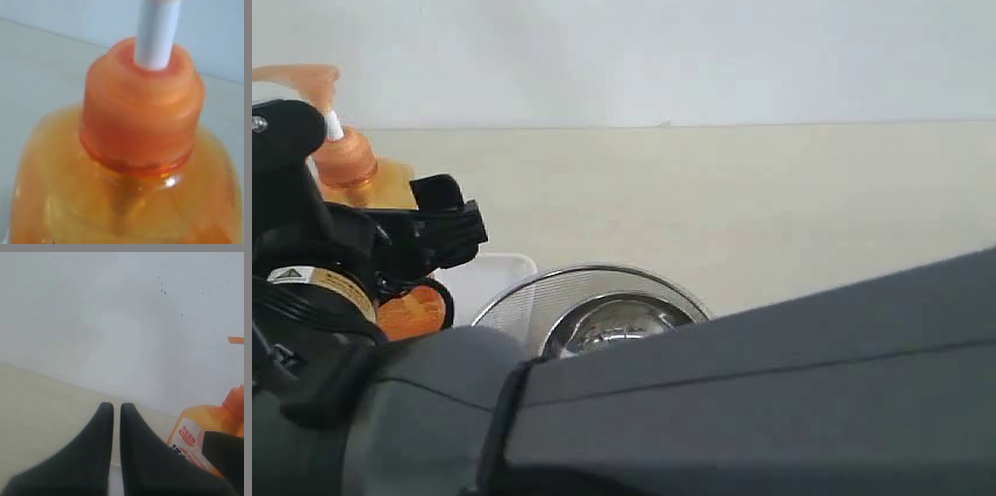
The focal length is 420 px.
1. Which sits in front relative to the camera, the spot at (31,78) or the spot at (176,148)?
spot at (176,148)
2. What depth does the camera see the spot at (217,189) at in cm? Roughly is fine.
41
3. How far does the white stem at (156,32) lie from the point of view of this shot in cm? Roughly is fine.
55
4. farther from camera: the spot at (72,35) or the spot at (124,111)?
spot at (72,35)
